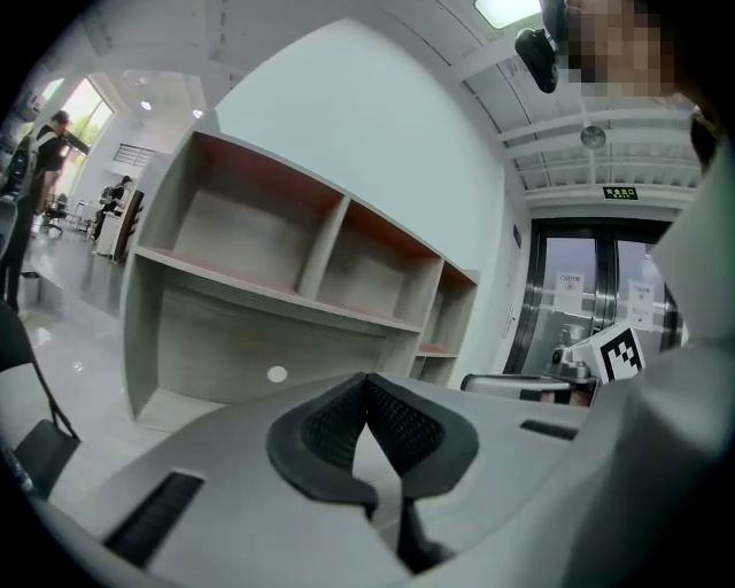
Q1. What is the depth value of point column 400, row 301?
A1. 55.1 centimeters

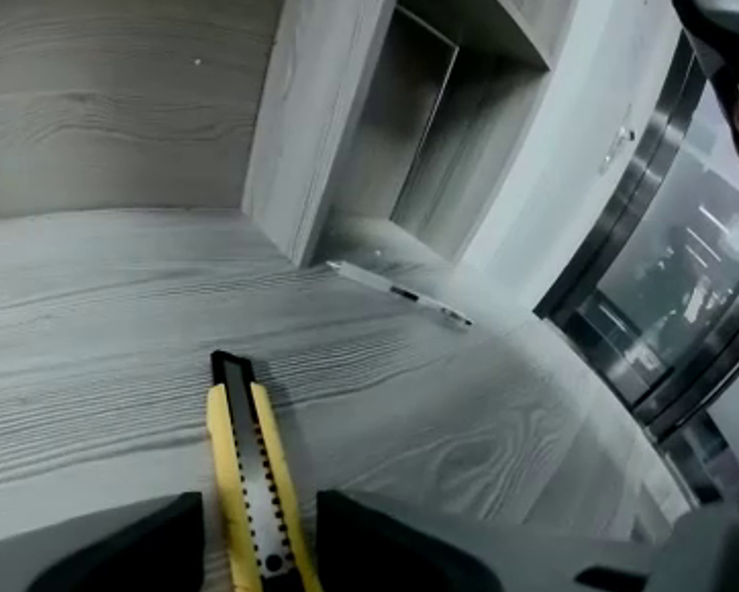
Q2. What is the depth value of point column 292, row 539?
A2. 9.2 centimeters

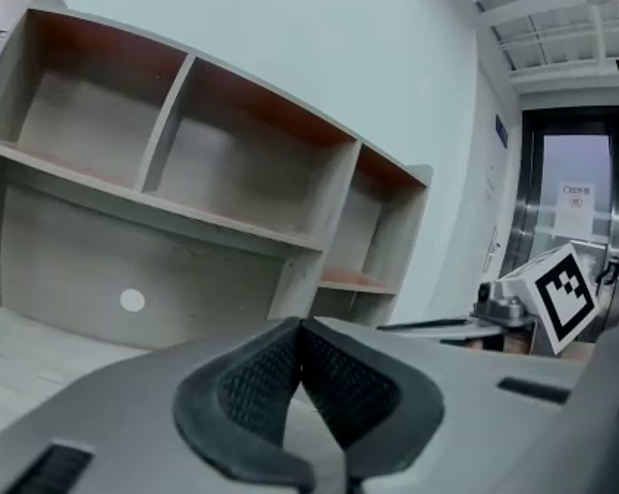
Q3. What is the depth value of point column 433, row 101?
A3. 65.2 centimeters

